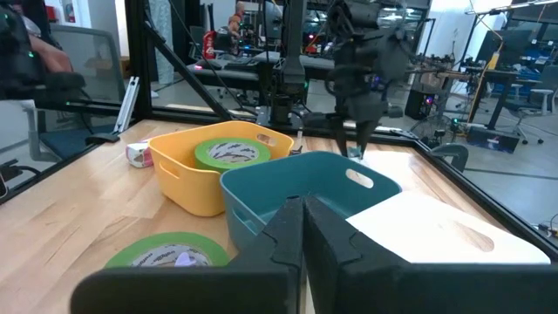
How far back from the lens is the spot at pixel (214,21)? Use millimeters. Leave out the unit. 5275
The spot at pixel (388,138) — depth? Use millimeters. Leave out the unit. 759
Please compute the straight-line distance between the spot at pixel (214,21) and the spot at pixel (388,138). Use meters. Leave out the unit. 5.380
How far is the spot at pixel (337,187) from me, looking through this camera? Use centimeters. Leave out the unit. 43.3
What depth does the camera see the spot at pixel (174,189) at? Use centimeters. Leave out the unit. 37.8
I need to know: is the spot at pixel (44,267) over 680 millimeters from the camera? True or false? false
